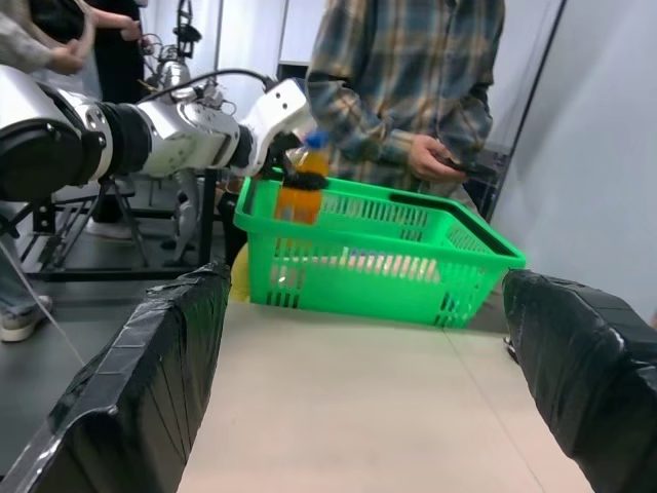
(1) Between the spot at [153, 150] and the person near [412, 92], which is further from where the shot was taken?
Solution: the person near [412, 92]
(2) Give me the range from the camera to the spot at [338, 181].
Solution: ~0.758 m
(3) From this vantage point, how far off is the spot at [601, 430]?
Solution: ~0.067 m
